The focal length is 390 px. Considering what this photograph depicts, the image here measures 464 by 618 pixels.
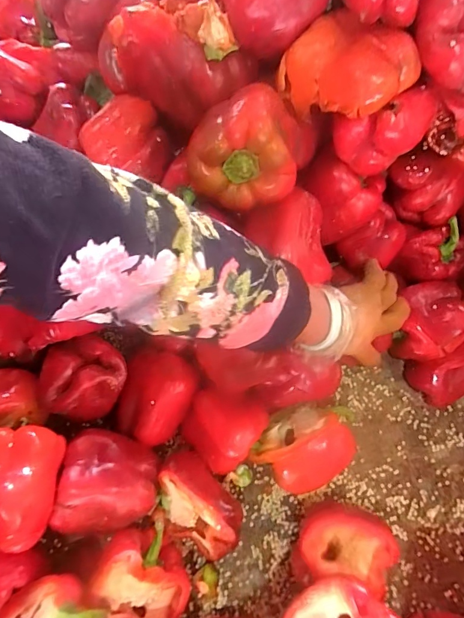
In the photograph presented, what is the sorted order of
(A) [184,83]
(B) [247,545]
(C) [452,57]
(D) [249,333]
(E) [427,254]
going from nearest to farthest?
(D) [249,333] → (C) [452,57] → (A) [184,83] → (B) [247,545] → (E) [427,254]

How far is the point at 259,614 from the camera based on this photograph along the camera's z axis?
0.430 m

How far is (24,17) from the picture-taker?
606mm

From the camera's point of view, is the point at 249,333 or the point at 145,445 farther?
the point at 145,445

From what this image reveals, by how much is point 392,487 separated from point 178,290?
1.325 ft

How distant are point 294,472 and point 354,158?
1.135ft

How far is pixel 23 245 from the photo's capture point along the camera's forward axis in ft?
0.577

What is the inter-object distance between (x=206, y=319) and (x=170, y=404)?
0.664ft

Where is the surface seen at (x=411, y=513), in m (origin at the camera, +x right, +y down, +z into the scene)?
(0.216, 0.247, 0.474)

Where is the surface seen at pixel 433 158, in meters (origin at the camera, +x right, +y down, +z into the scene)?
(0.245, -0.183, 0.472)

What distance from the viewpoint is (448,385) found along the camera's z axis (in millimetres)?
495

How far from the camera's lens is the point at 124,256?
21.6 centimetres

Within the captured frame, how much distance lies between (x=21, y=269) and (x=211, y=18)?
319mm

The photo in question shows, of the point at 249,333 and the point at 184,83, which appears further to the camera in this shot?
the point at 184,83

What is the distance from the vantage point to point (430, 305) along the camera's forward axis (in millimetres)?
513

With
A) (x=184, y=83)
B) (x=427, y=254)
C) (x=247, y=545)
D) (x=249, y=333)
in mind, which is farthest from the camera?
(x=427, y=254)

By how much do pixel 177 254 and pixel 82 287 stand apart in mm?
64

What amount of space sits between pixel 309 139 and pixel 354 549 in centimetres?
44.2

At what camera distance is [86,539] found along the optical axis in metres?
0.457

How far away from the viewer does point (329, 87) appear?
0.380 metres

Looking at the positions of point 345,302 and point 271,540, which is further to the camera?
point 271,540

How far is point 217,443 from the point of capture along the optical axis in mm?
436

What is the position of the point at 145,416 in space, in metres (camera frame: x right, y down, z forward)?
(-0.099, 0.122, 0.442)
